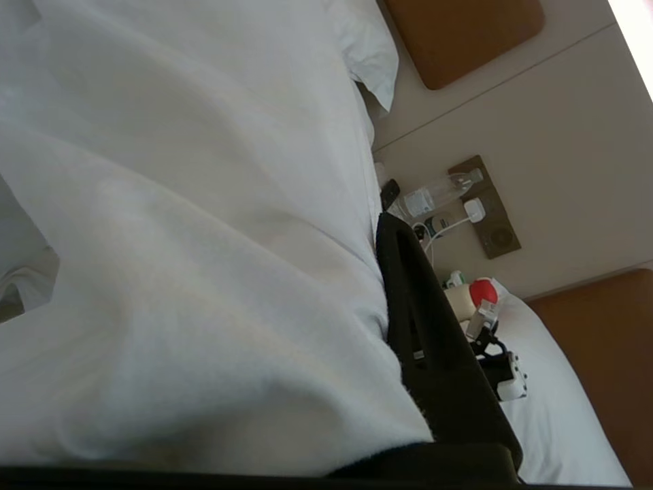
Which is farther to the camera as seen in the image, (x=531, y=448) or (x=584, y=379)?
(x=584, y=379)

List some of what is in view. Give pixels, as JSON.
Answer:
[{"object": "duvet", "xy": [167, 272]}, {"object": "water bottle", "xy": [439, 194]}]

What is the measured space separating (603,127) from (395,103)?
470 mm

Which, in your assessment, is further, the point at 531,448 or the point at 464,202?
the point at 464,202

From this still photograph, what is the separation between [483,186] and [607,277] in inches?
13.54

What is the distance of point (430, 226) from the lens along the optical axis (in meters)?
1.125

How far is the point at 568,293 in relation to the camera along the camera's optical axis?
101.9 centimetres

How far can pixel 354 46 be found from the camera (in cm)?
86.1

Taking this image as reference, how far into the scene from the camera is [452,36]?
100.9cm

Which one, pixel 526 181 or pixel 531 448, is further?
pixel 526 181

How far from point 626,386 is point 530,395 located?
1.174 ft

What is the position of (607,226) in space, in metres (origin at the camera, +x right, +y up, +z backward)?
(0.626, 0.042, -0.971)

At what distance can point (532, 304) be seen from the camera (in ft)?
3.453

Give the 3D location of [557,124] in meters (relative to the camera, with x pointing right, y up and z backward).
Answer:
(0.515, 0.268, -0.979)

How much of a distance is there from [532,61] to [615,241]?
1.448 ft

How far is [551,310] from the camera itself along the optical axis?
1017mm

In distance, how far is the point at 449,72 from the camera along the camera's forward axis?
1045 mm

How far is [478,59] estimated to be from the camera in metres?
1.014
